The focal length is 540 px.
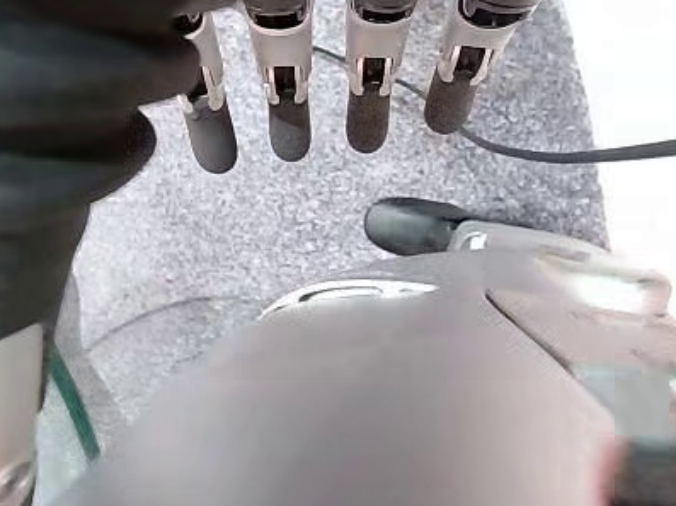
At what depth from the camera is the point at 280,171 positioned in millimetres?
679

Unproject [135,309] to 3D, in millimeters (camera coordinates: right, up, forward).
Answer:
(-282, -79, 736)

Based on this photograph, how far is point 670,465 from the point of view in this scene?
0.095 m

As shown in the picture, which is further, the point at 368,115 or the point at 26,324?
the point at 368,115

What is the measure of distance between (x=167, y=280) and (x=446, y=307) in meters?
0.617

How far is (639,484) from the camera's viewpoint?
0.297 feet

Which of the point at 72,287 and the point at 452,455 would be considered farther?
the point at 72,287

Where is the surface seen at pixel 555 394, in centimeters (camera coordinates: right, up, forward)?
(4.8, -3.1, 11.9)

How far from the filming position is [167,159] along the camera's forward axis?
700 mm

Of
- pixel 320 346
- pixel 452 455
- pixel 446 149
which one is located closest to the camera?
pixel 452 455

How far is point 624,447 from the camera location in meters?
0.101

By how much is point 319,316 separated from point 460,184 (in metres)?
0.527

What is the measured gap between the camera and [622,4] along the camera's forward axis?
0.617 meters

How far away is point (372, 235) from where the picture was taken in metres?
0.657

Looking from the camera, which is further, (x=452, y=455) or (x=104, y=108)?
(x=452, y=455)

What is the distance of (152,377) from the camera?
0.742 m

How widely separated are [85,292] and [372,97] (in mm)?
701

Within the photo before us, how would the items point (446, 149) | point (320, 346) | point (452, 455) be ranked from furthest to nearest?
point (446, 149), point (320, 346), point (452, 455)

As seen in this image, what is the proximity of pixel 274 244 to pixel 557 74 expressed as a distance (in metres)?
0.385

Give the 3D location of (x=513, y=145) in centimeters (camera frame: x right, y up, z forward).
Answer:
(20.3, 12.3, 63.6)

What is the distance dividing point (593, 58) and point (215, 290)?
53.0 centimetres

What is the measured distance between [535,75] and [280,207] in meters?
0.334

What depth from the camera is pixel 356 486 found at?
0.088 metres
